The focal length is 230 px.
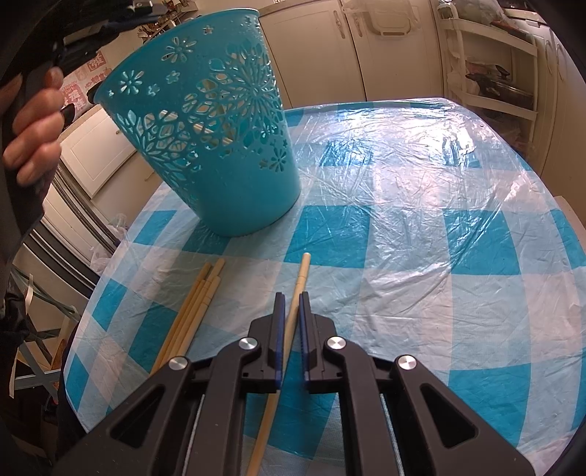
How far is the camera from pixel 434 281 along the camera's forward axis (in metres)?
0.11

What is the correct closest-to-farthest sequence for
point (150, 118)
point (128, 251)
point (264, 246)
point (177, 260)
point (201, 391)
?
point (201, 391), point (150, 118), point (264, 246), point (177, 260), point (128, 251)

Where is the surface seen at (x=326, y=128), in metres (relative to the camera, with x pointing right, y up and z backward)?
(0.043, 0.151, -0.262)

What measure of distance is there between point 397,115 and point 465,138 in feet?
0.32

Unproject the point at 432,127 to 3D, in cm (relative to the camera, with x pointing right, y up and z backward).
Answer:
(16.6, 13.9, -20.3)

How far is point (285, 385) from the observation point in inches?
4.01

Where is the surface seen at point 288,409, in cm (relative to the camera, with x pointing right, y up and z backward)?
(-0.2, -8.4, -9.2)

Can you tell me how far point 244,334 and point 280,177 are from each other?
0.11m

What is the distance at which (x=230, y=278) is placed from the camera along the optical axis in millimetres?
159

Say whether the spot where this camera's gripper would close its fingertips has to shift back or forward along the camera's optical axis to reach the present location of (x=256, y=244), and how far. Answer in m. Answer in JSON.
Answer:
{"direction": "forward", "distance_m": 0.045}

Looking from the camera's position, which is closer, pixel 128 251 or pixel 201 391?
pixel 201 391

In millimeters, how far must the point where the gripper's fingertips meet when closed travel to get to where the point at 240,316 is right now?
37

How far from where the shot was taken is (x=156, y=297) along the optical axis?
0.17 meters

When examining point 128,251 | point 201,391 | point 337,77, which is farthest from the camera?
point 337,77

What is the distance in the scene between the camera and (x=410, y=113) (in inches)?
9.22

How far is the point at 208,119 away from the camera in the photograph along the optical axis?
0.347 ft

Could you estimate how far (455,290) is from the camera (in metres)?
0.10

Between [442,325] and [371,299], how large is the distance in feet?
0.14

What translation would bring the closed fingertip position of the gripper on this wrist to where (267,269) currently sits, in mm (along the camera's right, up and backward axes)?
(-19, 20, -26)

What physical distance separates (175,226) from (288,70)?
3.229ft

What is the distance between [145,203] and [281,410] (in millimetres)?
1308

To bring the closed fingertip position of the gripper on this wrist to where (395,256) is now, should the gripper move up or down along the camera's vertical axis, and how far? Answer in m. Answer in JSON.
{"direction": "up", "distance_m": 0.029}

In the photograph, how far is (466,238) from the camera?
0.12 meters

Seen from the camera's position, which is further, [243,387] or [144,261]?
[144,261]

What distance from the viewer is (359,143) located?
0.722ft

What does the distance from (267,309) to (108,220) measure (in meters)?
1.16

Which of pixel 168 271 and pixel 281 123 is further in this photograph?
pixel 168 271
